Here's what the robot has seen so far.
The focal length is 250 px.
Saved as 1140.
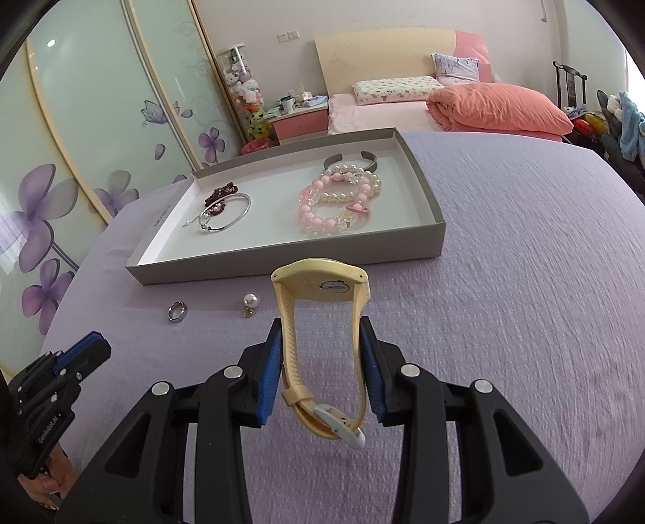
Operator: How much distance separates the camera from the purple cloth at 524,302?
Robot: 0.134 m.
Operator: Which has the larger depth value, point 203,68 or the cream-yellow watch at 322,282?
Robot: Point 203,68.
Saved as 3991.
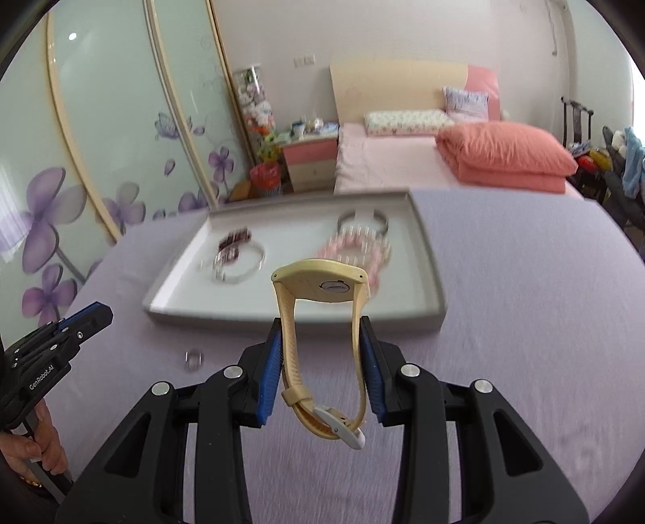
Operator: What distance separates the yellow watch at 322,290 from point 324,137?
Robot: 1.866 m.
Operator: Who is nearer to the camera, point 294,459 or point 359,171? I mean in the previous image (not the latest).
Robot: Point 294,459.
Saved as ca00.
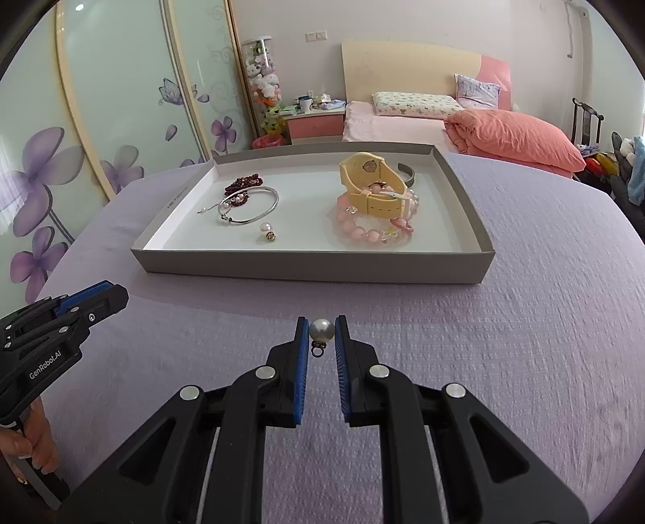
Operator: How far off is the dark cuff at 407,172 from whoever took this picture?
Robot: 0.284 m.
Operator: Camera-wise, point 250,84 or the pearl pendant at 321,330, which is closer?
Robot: The pearl pendant at 321,330.
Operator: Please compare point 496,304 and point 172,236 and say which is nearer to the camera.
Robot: Point 496,304.
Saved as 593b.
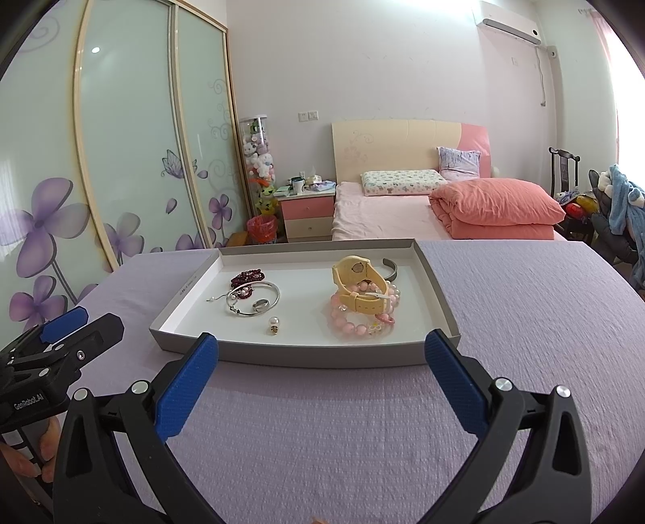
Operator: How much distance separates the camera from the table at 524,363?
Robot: 0.170 m.
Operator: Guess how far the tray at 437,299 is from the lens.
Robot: 0.251 m.
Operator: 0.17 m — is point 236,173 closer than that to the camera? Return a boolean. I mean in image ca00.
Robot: False
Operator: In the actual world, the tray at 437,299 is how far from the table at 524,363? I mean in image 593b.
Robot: 0.126 m.
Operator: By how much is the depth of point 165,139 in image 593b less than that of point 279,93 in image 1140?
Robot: 0.632 m.
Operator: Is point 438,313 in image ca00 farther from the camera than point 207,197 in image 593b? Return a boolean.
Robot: False
